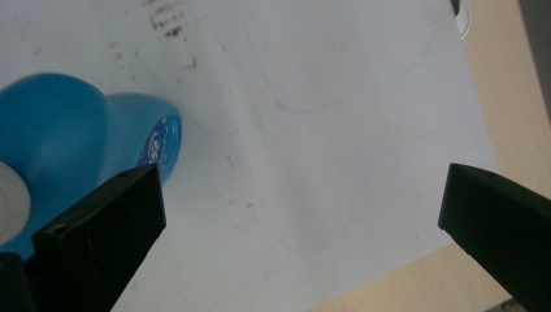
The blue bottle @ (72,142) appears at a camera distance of 4.1in.
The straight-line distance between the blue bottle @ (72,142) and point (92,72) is 7.3in.
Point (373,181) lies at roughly 11.4in from the camera.
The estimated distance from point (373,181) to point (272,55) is 6.3in.
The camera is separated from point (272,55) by 10.5in.
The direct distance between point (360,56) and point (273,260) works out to 8.7in.
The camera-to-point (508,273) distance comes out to 2.8in.
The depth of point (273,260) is 11.4in.
